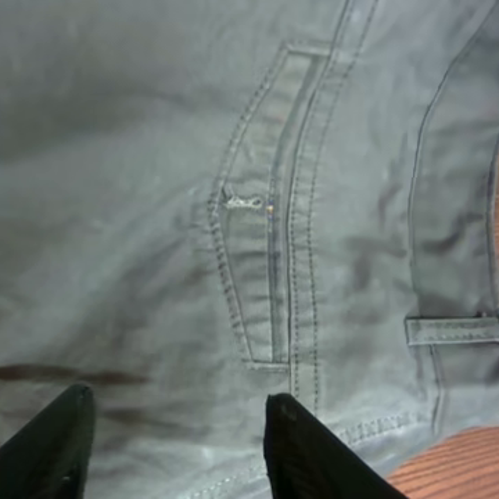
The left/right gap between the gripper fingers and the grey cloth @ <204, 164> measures 1.0 cm to the right.
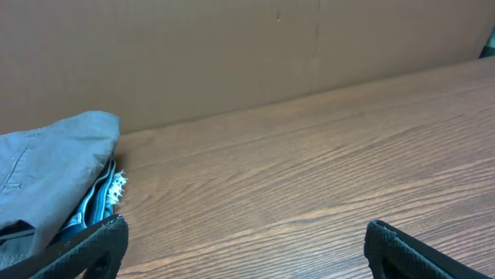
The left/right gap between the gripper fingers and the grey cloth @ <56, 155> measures 28.5 cm to the left.
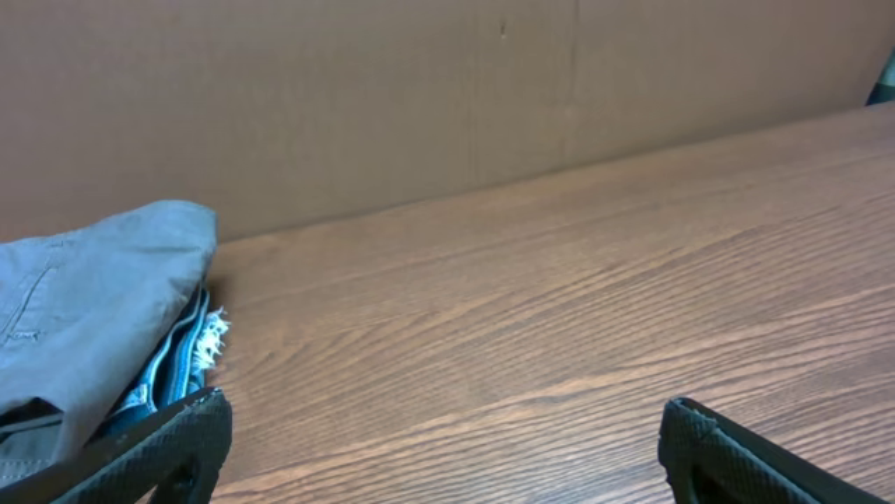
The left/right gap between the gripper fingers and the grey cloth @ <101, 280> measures 28.5 cm to the left.
